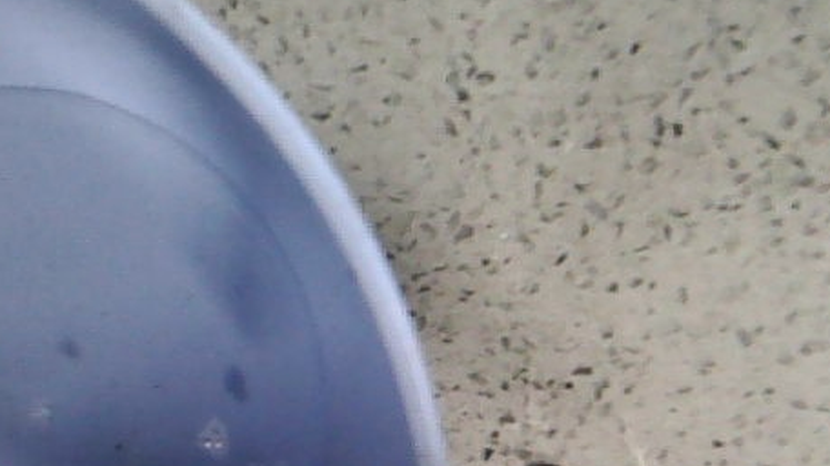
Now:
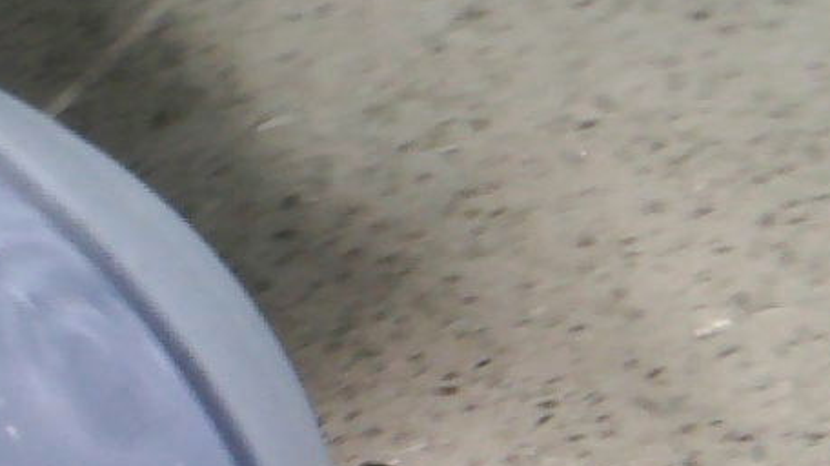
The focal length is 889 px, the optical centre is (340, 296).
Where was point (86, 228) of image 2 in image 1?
moved
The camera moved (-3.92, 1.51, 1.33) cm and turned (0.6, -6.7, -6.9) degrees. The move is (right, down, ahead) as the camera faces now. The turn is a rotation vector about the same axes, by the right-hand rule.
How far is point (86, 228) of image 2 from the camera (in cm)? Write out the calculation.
In image 1: it moved, so can't triangulate
Estimated depth ≈ 8.2 cm
